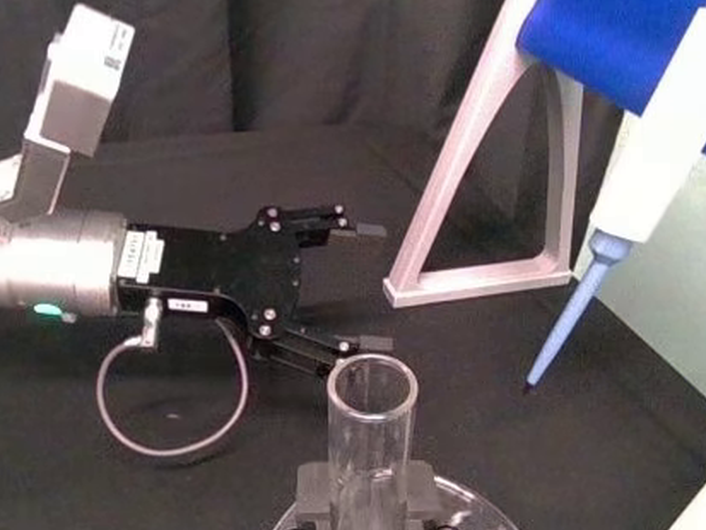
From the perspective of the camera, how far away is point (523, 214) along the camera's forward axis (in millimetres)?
922

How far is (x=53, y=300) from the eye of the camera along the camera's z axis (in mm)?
337

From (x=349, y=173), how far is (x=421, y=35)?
19.4 cm

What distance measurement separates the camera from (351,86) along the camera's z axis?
801mm

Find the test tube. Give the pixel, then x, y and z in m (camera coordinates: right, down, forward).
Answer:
(370,453), at (0.003, 0.038, 0.134)

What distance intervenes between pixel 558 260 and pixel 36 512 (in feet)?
1.407

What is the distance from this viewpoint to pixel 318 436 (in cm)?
41.6

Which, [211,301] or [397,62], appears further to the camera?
[397,62]

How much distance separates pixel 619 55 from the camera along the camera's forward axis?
14.39 inches

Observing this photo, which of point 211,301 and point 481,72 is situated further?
point 481,72

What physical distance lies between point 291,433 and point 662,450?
23.8cm

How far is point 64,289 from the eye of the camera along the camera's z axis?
0.334 metres

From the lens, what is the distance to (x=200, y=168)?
700 mm

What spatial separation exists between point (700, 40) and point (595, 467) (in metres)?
0.259

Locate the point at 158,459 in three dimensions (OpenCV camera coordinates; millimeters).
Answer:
(-115, 114, 388)

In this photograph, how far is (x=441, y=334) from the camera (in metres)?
0.514

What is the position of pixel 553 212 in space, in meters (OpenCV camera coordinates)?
(0.160, -0.042, 0.552)

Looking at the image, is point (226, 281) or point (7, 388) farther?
point (7, 388)
